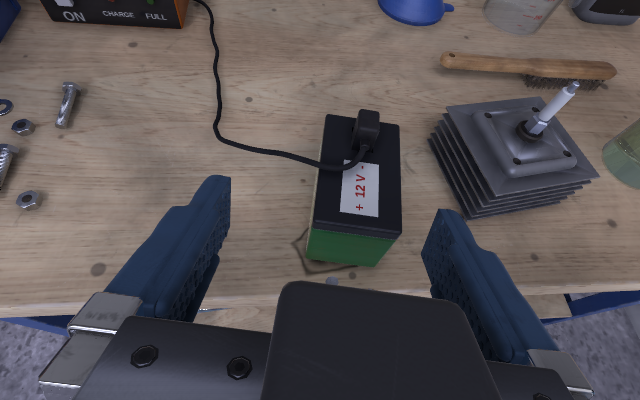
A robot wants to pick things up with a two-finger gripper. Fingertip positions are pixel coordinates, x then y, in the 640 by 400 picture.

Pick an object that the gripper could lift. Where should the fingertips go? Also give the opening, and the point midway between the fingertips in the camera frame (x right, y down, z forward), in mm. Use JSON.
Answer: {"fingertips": [[6, 131], [45, 127]], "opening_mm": 36, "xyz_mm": [-317, -76, 358]}

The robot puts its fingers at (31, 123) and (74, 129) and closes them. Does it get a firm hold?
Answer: No

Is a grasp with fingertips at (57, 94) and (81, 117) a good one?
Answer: No

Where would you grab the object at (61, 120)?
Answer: [[53, 106], [83, 109]]

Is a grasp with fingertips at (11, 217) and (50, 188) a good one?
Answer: Yes

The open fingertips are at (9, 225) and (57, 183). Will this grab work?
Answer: Yes

